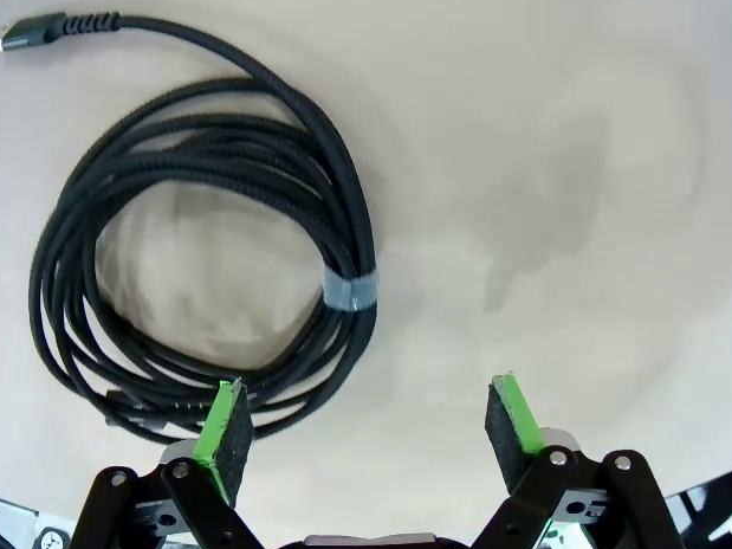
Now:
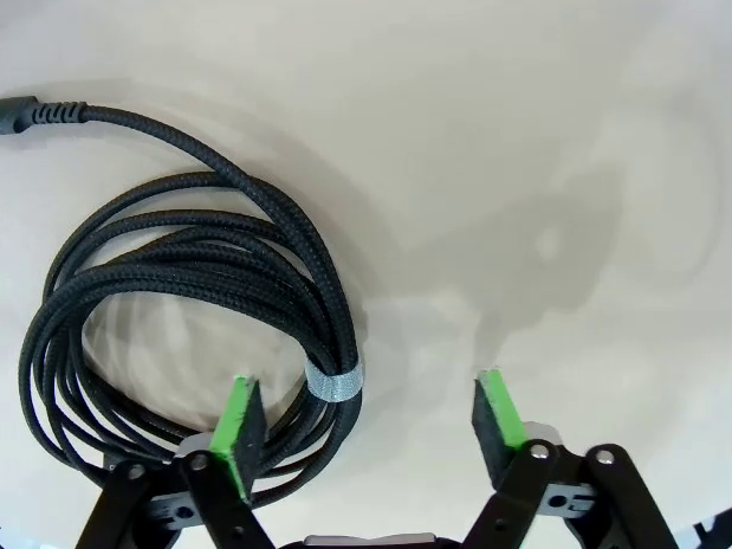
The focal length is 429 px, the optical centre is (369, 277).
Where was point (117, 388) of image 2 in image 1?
[124, 317]
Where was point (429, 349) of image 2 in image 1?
[446, 268]
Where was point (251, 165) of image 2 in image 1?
[281, 73]
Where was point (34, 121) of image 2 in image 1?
[65, 31]
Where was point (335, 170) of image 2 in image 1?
[363, 80]
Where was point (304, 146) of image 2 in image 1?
[334, 56]
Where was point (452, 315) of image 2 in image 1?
[469, 231]
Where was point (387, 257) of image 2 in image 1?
[409, 168]
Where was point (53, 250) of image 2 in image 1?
[68, 167]
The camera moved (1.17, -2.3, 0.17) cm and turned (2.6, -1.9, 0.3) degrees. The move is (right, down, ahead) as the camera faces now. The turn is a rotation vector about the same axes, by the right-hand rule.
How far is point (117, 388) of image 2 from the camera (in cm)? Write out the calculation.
Same point in image 1: (124, 317)
Lens distortion: too large to triangulate
Depth: about 15.8 cm
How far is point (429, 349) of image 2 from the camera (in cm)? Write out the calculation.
Same point in image 1: (446, 268)
Lens distortion: small
Corrected for the turn = (446, 268) rotated by (-2.6, 1.9, -0.3) degrees = (461, 287)
Parallax in y = 287 - 349 = -62 px
Pixels from centre = 287 - 277 = 10 px
Depth = (focal length * move down - pixels from centre * move ahead) / parallax = (429 * (-2.3) - 10 * 0.17) / (-62) = (-986.7 - 1.7) / (-62) = -988.4 / (-62) = 15.9 cm
